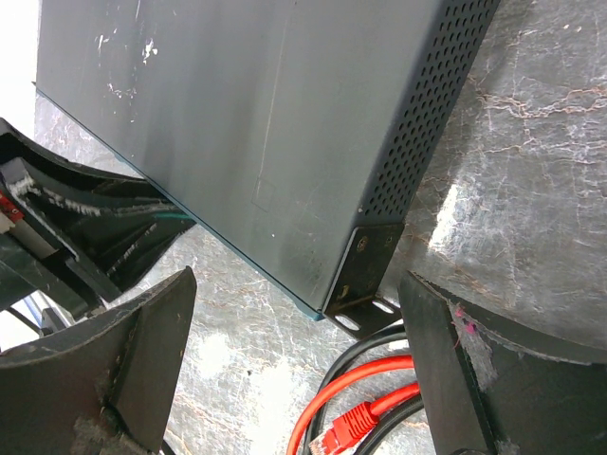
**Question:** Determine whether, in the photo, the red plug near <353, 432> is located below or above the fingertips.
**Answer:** Below.

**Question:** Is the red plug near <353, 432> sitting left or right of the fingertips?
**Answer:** Right.

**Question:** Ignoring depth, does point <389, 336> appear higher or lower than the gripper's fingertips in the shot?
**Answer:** Lower.

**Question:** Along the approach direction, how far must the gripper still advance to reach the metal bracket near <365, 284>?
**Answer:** Approx. 12 millimeters.

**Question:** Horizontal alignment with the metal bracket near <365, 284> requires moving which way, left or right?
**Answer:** Right.

